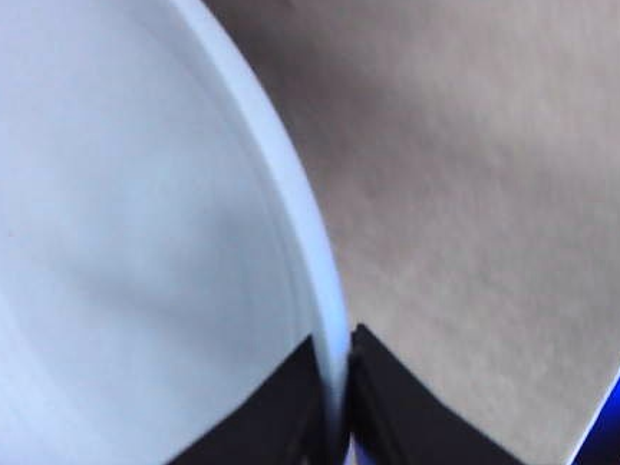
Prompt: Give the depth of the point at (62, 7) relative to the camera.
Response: The point at (62, 7) sits about 14.7 cm away.

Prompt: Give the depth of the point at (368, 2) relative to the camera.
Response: The point at (368, 2) sits about 37.8 cm away.

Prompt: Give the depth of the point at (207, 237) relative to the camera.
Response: The point at (207, 237) sits about 15.3 cm away.

